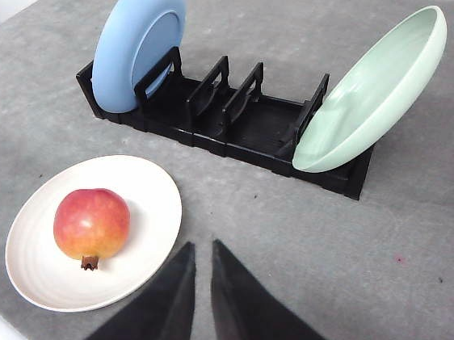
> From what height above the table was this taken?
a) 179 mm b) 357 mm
b
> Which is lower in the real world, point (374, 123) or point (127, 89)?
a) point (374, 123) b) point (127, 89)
b
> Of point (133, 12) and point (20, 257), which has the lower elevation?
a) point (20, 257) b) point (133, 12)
a
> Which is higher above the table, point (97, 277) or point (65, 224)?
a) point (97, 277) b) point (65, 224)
b
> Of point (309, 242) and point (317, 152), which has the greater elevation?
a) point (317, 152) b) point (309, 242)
a
